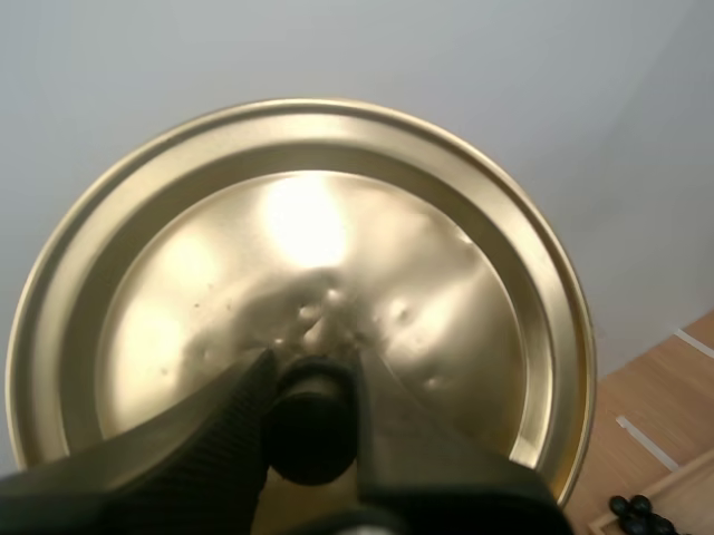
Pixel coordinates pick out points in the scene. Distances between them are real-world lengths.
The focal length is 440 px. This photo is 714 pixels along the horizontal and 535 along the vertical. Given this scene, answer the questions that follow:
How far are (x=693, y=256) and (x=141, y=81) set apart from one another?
668 mm

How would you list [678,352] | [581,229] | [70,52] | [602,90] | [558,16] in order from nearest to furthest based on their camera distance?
[70,52] < [558,16] < [602,90] < [581,229] < [678,352]

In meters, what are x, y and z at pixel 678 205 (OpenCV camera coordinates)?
(0.380, -0.074, 0.520)

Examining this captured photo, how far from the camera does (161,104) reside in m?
0.31

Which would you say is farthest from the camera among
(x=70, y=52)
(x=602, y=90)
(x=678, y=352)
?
(x=678, y=352)

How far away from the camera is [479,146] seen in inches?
15.48

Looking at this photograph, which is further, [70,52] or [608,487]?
[608,487]

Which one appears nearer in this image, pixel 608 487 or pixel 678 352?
pixel 608 487

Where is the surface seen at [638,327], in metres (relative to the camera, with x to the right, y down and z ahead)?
(0.386, 0.086, 0.606)

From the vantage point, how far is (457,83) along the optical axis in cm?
36.2

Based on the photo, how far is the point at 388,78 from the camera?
1.130ft

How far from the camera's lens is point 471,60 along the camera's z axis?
358 mm

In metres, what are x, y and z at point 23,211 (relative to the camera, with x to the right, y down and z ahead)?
(-0.247, -0.040, 0.311)

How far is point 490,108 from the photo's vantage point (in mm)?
381

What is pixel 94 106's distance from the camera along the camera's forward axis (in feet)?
0.97

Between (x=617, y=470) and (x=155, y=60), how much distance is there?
0.65 meters

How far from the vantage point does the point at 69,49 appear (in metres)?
0.28

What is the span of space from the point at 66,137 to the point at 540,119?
388 mm

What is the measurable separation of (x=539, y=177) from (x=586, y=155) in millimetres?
57

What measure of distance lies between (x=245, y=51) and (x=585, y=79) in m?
0.30

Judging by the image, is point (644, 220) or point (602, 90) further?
point (644, 220)

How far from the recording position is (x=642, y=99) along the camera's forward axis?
43.0cm
